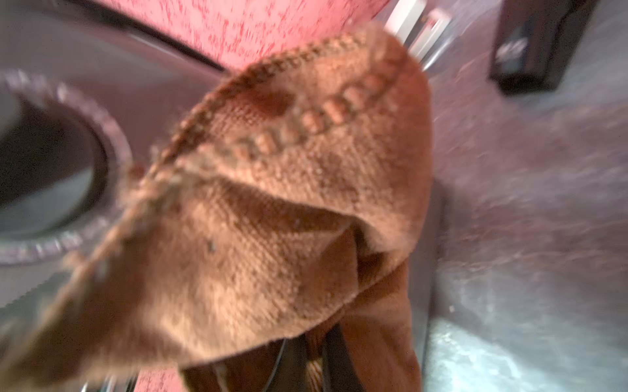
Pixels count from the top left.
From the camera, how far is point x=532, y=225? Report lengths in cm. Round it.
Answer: 13 cm.
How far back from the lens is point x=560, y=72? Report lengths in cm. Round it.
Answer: 13 cm.
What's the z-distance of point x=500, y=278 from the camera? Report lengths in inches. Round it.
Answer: 5 in.
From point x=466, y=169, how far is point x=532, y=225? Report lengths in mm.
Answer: 55 mm.
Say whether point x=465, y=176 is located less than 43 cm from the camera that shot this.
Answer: Yes.
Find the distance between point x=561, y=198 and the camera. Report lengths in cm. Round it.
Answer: 12 cm.
